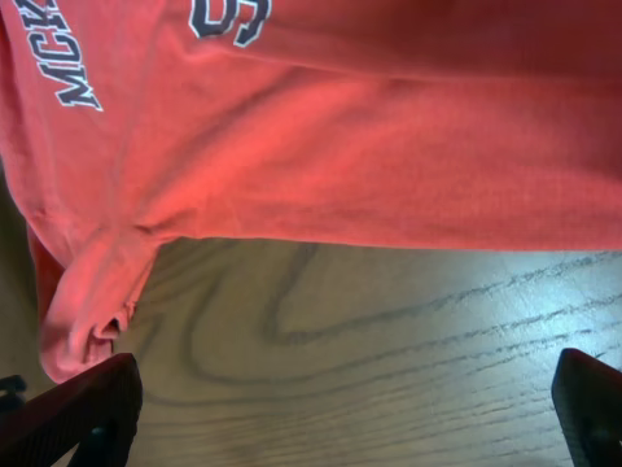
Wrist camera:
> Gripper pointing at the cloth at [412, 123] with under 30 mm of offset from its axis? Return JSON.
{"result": false}
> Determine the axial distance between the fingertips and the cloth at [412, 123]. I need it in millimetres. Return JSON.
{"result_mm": 100}
